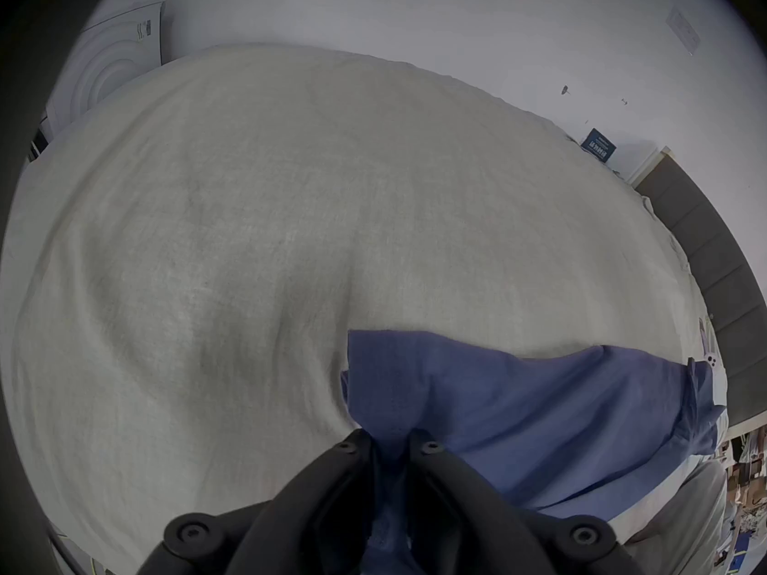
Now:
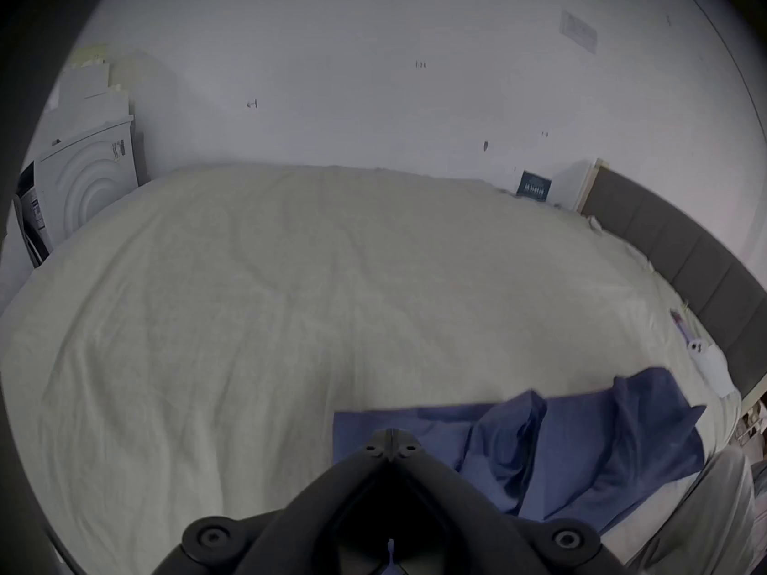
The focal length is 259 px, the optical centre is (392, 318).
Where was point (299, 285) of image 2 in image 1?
[418, 168]
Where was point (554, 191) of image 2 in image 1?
[616, 158]
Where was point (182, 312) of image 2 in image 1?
[247, 172]
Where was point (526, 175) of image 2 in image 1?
[594, 132]
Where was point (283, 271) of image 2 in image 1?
[392, 146]
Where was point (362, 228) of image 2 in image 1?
[466, 128]
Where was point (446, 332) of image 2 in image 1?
[570, 268]
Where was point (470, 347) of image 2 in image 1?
[588, 291]
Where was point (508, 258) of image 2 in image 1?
[595, 211]
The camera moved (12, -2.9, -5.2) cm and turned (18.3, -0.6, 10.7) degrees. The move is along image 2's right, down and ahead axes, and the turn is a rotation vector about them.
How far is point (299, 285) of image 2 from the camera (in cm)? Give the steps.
In image 1: (418, 168)
Lens distortion: too large to triangulate
Depth: about 30.1 cm
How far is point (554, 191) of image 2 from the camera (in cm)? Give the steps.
In image 1: (616, 158)
Lens distortion: too large to triangulate
Depth: about 102.6 cm
